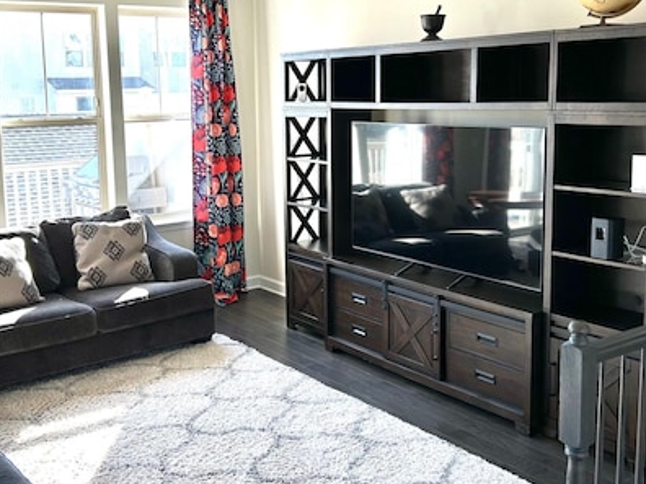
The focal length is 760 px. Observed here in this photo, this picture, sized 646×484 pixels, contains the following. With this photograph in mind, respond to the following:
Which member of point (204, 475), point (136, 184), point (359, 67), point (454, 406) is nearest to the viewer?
point (204, 475)

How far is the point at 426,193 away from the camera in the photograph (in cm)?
428

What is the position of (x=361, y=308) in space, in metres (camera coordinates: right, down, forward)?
(0.22, 0.39, 4.57)

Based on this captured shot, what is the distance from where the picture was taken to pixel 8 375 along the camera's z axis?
410 centimetres

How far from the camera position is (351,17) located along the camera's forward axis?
5.06 m

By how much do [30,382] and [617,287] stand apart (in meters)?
3.13

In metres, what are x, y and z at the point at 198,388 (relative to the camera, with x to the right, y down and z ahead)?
(-0.68, 0.80, 4.19)

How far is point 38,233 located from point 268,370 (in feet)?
5.71

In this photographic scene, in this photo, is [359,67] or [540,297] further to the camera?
[359,67]

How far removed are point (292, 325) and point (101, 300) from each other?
54.6 inches

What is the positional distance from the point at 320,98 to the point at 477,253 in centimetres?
152

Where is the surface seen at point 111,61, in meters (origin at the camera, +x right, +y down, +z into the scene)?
(-1.52, -1.30, 5.31)

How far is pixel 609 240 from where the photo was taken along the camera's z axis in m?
3.42

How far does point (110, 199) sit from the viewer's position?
552 centimetres

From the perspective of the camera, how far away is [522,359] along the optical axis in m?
3.69

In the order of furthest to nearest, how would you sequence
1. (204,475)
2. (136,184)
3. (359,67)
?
(136,184), (359,67), (204,475)

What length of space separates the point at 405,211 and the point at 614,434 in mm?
1590

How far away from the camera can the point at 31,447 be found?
11.5 ft

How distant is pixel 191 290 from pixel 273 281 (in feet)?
4.97

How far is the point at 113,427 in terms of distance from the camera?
12.2 feet

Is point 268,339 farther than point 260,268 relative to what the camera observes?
No

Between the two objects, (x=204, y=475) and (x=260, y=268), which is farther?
(x=260, y=268)

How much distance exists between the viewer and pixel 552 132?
3481 millimetres
